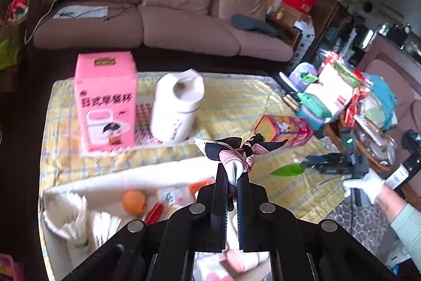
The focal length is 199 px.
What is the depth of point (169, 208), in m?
0.266
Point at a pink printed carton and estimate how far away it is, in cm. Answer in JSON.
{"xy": [105, 102], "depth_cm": 25.6}
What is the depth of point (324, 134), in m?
0.690
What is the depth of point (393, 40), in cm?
153.4
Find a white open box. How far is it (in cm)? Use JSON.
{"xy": [71, 189], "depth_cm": 19.0}
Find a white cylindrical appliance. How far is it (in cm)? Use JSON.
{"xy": [177, 108], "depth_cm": 33.4}
